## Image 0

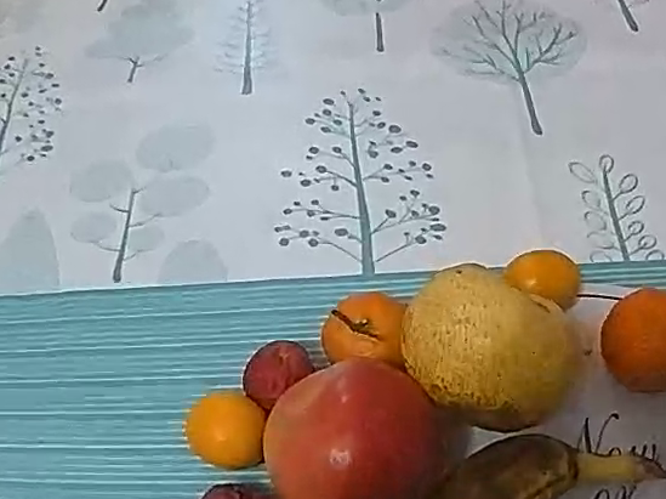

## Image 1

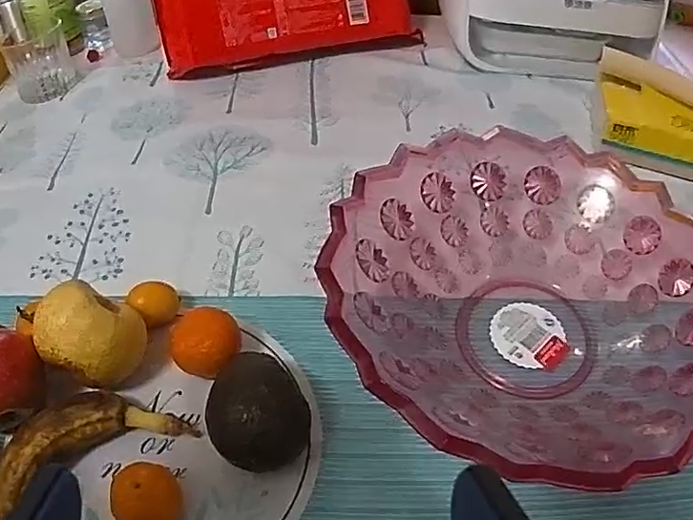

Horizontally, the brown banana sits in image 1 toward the left.
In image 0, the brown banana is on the right.
